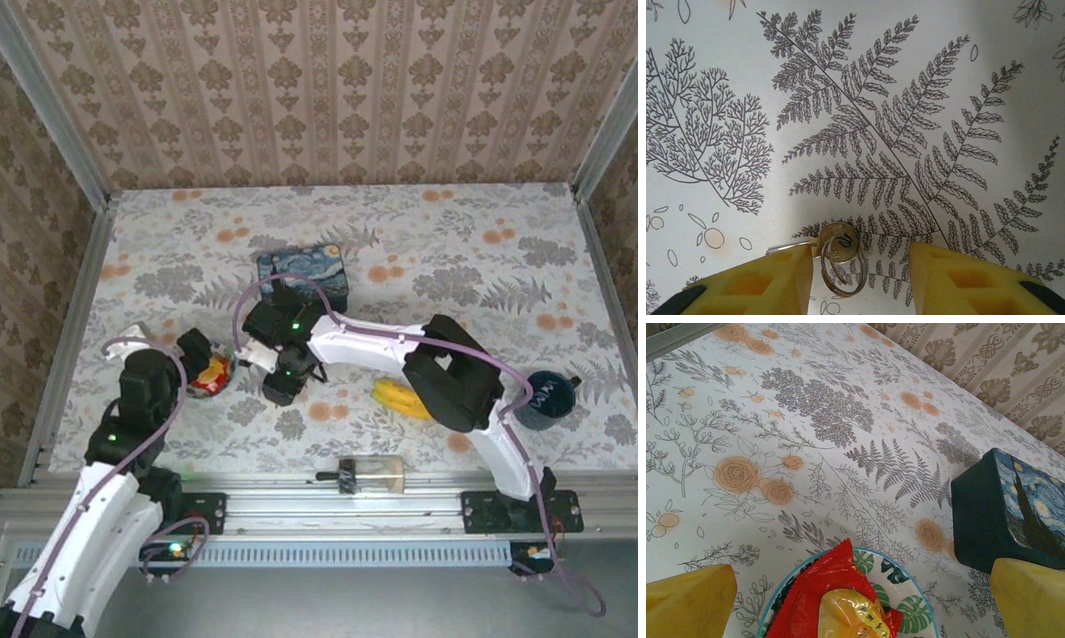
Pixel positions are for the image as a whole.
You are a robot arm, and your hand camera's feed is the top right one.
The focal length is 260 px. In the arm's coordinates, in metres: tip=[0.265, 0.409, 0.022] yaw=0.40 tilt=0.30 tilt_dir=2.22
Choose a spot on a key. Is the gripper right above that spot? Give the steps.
Key: pixel (837, 239)
Going straight down, the gripper lands at: (861, 246)
Offset right in the image: about -0.010 m
Offset up in the image: about 0.003 m
Image right, in the arm's axes = (cos(yaw), sin(yaw)) = (cos(0.40), sin(0.40)) = (0.921, 0.389)
Image up, in the arm's axes = (-sin(yaw), cos(yaw)) = (-0.389, 0.921)
Move = offset right * image right + offset up * image up = -0.010 * (0.921, 0.389) + 0.003 * (-0.389, 0.921) = (-0.010, -0.001) m
Target = tip + move = (0.265, 0.409) + (-0.010, -0.001) = (0.255, 0.408) m
Distance to move = sqrt((-0.010)^2 + (-0.001)^2) = 0.010 m
Lined up (within 0.02 m)? 0.010 < 0.02, so yes
